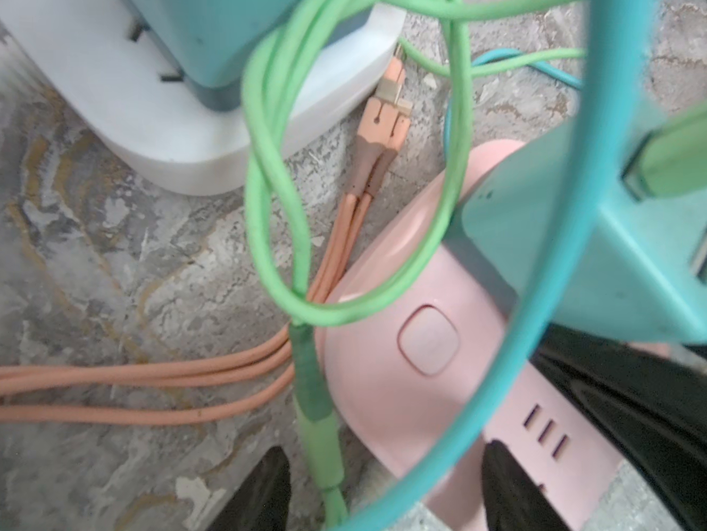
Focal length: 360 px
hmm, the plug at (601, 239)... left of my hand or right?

right

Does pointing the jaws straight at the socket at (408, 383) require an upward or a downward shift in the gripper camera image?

up

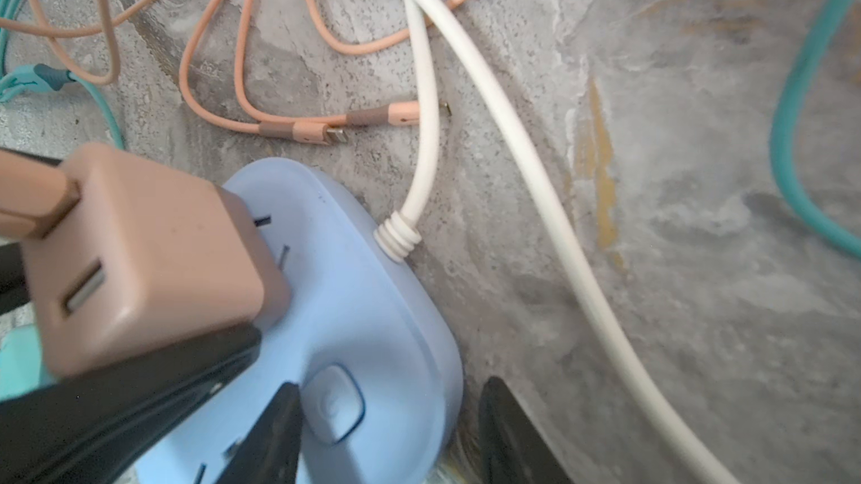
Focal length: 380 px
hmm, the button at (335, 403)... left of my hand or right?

left

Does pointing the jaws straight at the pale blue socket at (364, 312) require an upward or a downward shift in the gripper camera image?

up

